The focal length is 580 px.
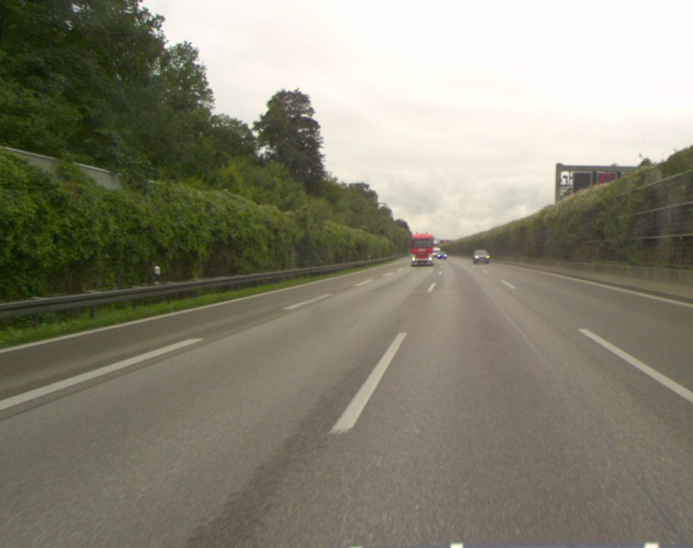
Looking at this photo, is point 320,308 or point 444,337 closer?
point 444,337

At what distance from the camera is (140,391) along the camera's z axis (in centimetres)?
805

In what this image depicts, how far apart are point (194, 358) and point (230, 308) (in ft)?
30.9

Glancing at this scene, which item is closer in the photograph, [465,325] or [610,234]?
[465,325]

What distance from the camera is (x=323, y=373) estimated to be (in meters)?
8.44

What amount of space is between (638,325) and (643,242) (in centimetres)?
1113

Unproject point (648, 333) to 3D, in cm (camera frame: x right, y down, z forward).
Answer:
(577, 114, 1004)

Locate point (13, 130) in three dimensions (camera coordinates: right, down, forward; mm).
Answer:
(-8699, -3938, 17695)

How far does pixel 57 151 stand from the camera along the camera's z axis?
17.8 m

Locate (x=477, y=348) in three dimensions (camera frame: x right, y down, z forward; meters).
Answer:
(2.33, 1.29, 9.66)

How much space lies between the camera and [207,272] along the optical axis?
2598 centimetres

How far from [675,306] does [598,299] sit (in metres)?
3.20

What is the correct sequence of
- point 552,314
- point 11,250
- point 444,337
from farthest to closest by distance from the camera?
point 11,250 → point 552,314 → point 444,337

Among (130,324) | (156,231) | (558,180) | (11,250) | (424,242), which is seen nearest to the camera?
(11,250)

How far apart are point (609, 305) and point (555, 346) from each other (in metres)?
7.06

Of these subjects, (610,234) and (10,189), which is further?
(610,234)

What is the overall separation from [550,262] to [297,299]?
76.3ft

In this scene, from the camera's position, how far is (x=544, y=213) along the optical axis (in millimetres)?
44063

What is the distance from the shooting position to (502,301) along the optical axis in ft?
59.5

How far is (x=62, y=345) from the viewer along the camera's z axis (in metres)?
13.1

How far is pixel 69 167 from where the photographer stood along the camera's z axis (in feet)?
59.8

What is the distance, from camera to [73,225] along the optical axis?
55.6 feet

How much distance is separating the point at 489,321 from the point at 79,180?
1244cm
